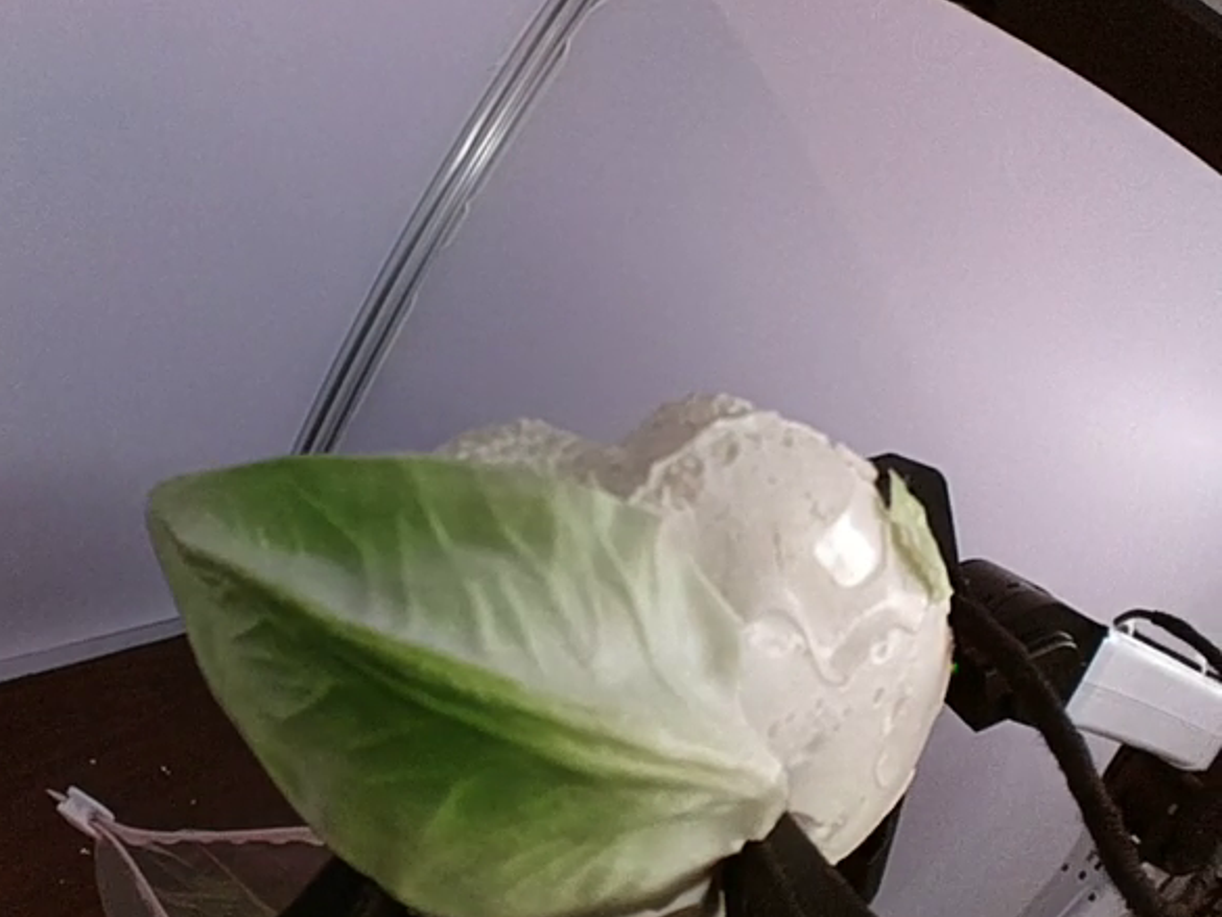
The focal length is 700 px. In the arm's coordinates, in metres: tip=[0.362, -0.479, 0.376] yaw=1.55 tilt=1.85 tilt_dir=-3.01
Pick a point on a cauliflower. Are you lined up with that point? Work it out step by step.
Cauliflower: at (763, 600)
Spot straight below the gripper: (578, 814)
Gap right in the image ≈ 0.004 m
Gap up in the image ≈ -0.005 m (measured in the arm's xy plane; from this camera angle, the point appears above the landing spot)
Image right, in the arm's axes = (cos(yaw), sin(yaw)) = (cos(1.55), sin(1.55)) = (0.021, 1.000)
Image up, in the arm's axes = (-sin(yaw), cos(yaw)) = (-1.000, 0.021)
Move = gap right × image right + gap up × image up = 0.004 × (0.021, 1.000) + (-0.005) × (-1.000, 0.021) = (0.005, 0.004) m
Target = tip + move = (0.362, -0.479) + (0.005, 0.004) = (0.367, -0.475) m
Length of the move = √(0.005² + 0.004²) = 0.006 m
Lined up (within 0.02 m)? 0.006 < 0.02, so yes
